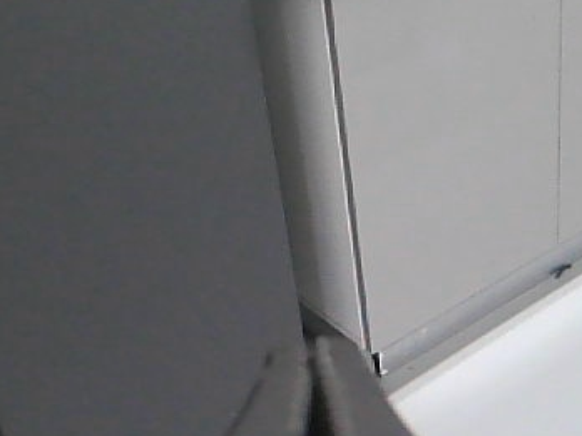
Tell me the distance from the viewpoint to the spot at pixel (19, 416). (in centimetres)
87.1 centimetres
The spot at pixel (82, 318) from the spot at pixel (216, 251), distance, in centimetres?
16.8 centimetres
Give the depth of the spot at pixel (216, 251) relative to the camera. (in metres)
0.956 metres
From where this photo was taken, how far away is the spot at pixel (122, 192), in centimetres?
85.8 centimetres
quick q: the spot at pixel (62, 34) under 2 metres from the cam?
yes
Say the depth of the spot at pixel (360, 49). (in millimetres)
1144 millimetres
